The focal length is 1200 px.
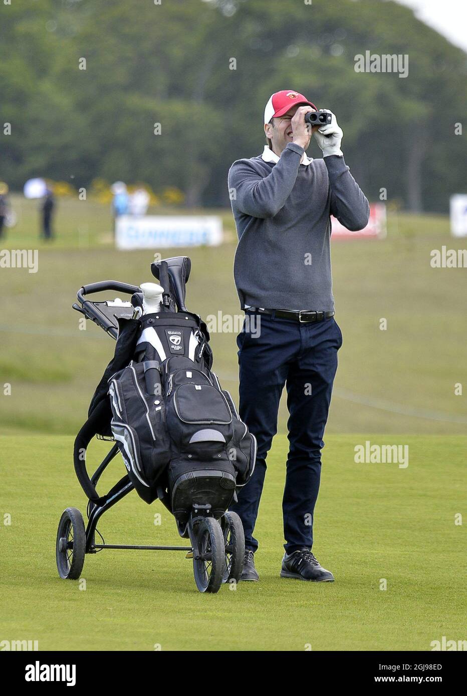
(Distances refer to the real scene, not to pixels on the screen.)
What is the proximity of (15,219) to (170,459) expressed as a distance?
44.1 meters

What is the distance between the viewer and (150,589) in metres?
4.52

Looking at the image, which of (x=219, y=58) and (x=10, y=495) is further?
(x=219, y=58)

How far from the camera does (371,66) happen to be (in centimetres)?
7606

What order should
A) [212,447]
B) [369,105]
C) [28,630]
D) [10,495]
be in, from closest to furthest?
[28,630] → [212,447] → [10,495] → [369,105]

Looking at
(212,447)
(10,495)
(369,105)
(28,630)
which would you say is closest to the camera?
(28,630)

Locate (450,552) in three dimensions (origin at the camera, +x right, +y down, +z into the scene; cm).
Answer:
(98, 92, 543)

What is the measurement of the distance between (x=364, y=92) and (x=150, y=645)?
66.6 metres

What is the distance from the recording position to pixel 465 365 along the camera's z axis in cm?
1986

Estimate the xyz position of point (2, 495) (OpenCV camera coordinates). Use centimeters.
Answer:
(-123, 79, 641)

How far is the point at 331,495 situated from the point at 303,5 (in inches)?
2781

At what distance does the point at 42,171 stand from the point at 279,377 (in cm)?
6496

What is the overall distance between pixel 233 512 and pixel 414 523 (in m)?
1.75

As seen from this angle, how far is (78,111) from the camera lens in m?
69.9

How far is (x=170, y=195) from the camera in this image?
204ft

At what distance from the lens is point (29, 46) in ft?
240

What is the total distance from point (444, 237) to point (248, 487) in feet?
92.0

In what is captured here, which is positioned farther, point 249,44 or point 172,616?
point 249,44

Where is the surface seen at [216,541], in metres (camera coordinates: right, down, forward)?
(-0.06, 0.69, 4.30)

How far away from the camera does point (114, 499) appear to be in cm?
475

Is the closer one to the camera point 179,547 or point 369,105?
point 179,547

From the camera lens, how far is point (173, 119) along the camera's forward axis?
68.3 m

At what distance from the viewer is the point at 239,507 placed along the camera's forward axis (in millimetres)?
4984
